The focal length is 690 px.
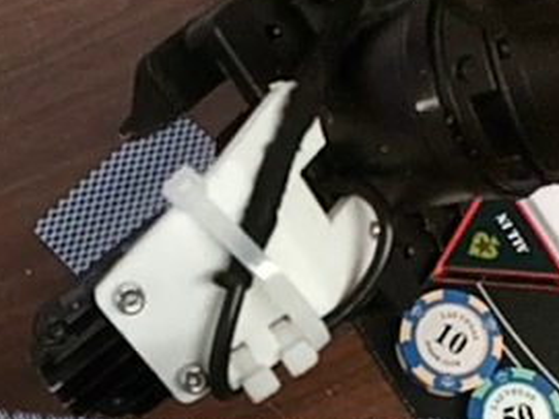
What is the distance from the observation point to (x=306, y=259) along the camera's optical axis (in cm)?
16.7

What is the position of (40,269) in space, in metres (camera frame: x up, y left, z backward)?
(-0.024, 0.101, -0.280)

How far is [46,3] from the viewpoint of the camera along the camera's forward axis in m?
0.362

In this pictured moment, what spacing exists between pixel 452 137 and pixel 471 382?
12.3 cm

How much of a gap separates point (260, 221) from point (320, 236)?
0.070ft

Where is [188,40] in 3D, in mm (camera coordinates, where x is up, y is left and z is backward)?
(44, 23, -175)

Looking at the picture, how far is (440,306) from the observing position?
0.257m

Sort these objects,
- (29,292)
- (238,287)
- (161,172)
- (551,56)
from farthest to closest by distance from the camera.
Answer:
(161,172) > (29,292) > (238,287) > (551,56)

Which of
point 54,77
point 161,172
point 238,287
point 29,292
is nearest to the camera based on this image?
point 238,287

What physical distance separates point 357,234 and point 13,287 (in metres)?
0.167

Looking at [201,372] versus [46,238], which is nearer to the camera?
[201,372]

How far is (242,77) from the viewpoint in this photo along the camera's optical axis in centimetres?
17.3

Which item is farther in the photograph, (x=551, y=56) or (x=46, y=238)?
(x=46, y=238)

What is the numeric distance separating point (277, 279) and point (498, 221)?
0.159m

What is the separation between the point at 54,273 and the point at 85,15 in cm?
15.2

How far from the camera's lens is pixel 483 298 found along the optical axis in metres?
0.270

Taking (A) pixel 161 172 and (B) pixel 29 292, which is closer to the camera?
(B) pixel 29 292

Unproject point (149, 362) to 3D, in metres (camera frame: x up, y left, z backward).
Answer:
(-0.034, 0.029, -0.151)

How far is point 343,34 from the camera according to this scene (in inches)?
6.97

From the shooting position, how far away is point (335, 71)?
175 mm

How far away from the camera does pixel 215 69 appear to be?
199mm

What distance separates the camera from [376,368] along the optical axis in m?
0.259

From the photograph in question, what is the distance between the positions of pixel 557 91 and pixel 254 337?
0.285 feet
